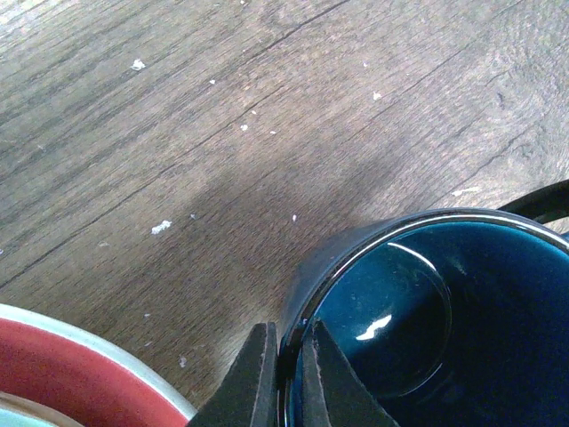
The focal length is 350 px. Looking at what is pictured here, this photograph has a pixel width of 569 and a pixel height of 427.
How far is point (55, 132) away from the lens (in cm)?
15.5

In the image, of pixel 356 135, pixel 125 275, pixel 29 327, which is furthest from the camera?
pixel 356 135

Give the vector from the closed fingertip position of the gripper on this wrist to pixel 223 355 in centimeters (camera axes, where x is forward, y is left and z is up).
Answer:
(6.1, 3.0, -2.8)

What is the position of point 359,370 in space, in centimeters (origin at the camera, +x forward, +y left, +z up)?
(15.5, -3.2, -6.9)

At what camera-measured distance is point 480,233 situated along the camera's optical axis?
0.103 meters

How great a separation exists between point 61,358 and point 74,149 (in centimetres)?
9.6

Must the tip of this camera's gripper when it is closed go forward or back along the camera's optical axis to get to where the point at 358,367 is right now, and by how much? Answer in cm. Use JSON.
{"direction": "forward", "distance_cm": 6.0}

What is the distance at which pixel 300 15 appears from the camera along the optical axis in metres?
0.180

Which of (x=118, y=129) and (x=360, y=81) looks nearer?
(x=118, y=129)

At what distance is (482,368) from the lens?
13.2 centimetres

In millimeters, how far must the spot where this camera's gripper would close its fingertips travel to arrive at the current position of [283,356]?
12

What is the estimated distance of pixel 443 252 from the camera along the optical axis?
0.137 m

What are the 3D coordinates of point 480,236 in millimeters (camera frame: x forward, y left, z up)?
(106, -59, -6)

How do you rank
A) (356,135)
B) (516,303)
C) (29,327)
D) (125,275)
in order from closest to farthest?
(29,327) → (516,303) → (125,275) → (356,135)

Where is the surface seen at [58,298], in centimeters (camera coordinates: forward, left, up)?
(14.8, 9.9, -3.5)

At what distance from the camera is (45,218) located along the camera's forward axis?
0.150 m

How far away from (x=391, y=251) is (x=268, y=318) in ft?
0.208

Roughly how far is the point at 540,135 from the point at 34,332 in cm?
25.0

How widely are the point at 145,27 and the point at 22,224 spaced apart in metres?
0.107

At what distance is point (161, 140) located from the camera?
162 mm

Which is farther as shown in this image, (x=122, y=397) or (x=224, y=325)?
(x=224, y=325)

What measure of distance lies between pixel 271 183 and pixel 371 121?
62 mm

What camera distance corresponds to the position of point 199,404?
152mm

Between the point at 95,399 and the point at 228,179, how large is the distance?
0.329 feet

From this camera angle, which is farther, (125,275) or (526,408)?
(125,275)

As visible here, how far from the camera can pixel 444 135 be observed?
7.33 inches

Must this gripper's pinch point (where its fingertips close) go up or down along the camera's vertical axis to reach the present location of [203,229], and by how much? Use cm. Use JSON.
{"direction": "up", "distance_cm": 2.9}
